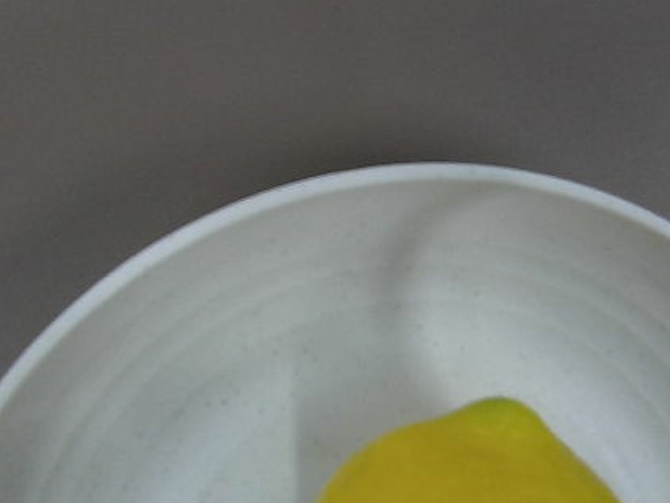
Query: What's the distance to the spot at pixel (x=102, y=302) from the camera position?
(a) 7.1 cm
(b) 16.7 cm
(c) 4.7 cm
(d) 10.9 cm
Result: (b)
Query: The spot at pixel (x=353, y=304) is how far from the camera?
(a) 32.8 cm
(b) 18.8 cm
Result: (b)
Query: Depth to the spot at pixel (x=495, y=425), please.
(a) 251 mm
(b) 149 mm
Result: (b)
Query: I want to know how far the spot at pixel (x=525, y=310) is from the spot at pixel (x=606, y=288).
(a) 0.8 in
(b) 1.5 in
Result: (a)
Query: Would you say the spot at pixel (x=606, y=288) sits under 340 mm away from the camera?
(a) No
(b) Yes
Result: (b)
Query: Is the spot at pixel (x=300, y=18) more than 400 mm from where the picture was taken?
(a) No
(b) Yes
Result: (a)
